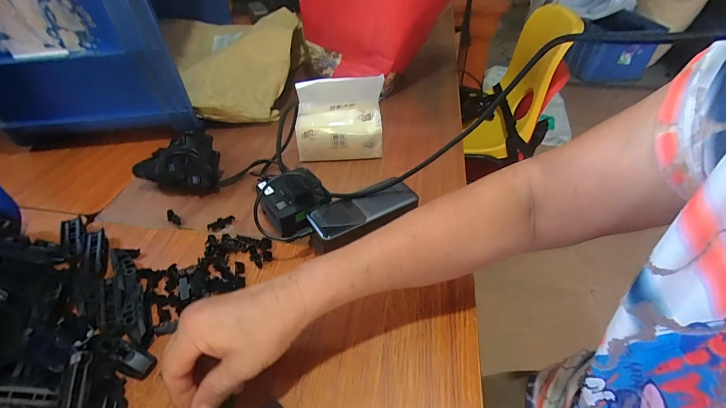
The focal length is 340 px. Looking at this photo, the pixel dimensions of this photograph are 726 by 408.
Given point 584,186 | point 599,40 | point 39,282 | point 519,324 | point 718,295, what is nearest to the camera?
point 718,295

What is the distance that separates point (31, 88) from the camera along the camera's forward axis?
0.523m

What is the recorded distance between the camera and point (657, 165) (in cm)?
20.8

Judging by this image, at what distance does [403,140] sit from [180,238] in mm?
377

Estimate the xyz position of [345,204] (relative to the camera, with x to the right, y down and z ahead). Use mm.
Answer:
(-20, 0, 400)

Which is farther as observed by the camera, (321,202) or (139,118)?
(139,118)

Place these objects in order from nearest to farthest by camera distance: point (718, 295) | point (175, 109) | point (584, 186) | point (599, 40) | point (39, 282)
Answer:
point (718, 295)
point (584, 186)
point (39, 282)
point (175, 109)
point (599, 40)

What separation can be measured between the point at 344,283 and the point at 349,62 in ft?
1.680

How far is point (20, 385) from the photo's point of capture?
26.8 centimetres

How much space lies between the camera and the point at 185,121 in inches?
23.48

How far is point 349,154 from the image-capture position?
1.774 feet

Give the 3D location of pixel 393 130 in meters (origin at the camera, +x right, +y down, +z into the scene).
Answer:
(0.054, -0.133, 0.613)

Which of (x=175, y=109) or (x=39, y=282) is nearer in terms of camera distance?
(x=39, y=282)

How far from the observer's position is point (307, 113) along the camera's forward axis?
0.516 metres

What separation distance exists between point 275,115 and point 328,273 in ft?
1.503

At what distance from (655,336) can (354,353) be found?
0.228 metres

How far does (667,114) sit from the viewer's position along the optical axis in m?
0.201

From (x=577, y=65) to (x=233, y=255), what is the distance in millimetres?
2516

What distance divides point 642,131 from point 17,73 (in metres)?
0.771

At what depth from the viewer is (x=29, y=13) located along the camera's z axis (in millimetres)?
473

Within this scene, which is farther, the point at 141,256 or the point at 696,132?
the point at 141,256

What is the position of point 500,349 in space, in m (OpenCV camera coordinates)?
(0.387, 0.408, 0.951)

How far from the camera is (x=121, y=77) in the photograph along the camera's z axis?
52.8cm
